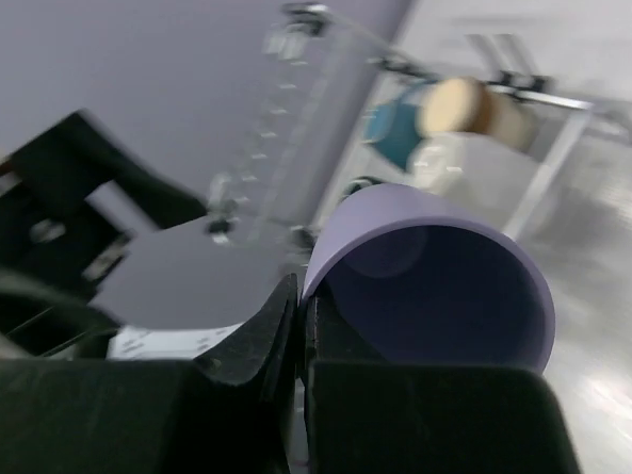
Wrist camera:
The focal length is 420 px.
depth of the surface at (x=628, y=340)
0.333 meters

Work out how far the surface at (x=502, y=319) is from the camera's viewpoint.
0.150 meters

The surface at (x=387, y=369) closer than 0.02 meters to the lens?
Nope

